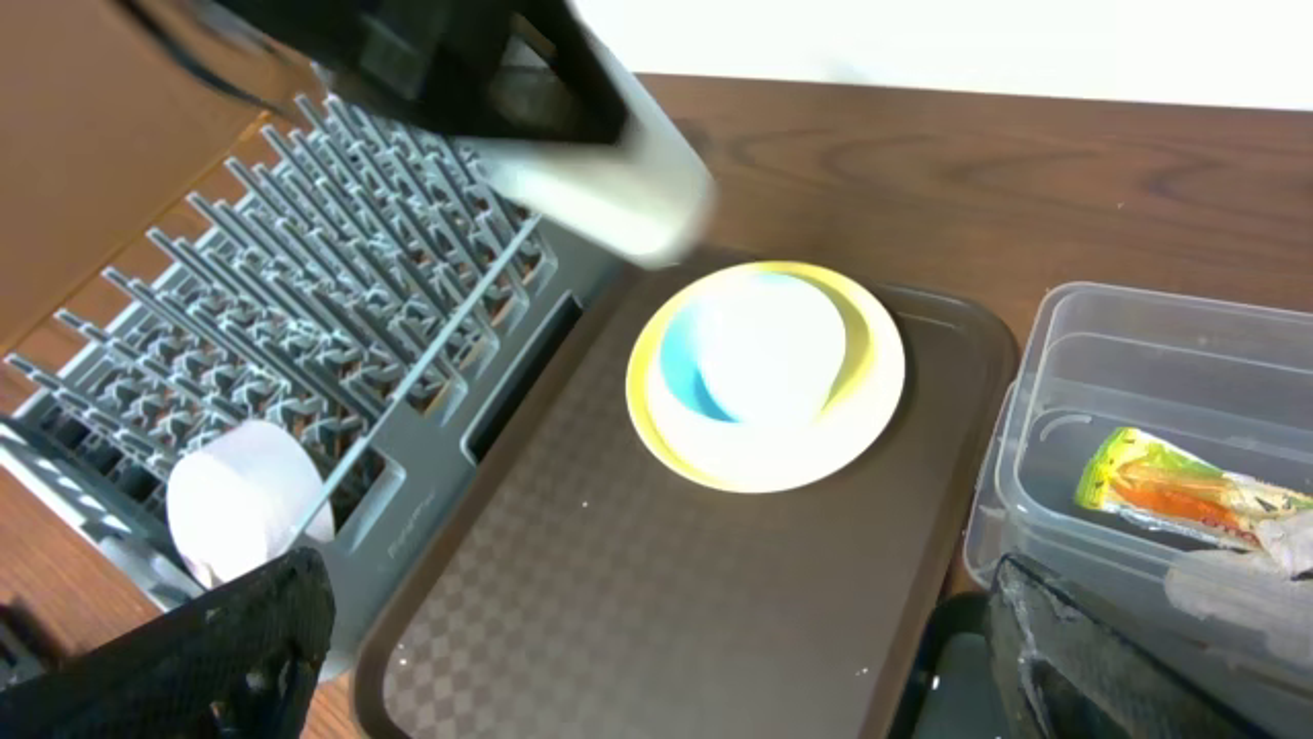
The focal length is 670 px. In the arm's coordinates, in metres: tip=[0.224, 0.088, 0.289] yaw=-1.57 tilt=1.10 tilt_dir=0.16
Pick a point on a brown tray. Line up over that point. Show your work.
Brown tray: at (678, 608)
Spot straight below the gripper: below the picture
Offset right in the picture ≈ -0.072 m
Offset up in the picture ≈ 0.091 m
Picture right, in the arm's axes = (cos(yaw), sin(yaw)) = (cos(-1.57), sin(-1.57)) = (0.001, -1.000)
Picture up, in the arm's axes = (-sin(yaw), cos(yaw)) = (1.000, 0.001)
Move = offset right × picture right + offset up × picture up = -0.072 × (0.001, -1.000) + 0.091 × (1.000, 0.001) = (0.091, 0.072) m
Goal = tip + move = (0.224, 0.088) + (0.091, 0.072) = (0.315, 0.160) m
Length of the move = √(0.091² + 0.072²) = 0.116 m
Lined up before moving (within 0.02 m)? 0.116 ≥ 0.02, so no
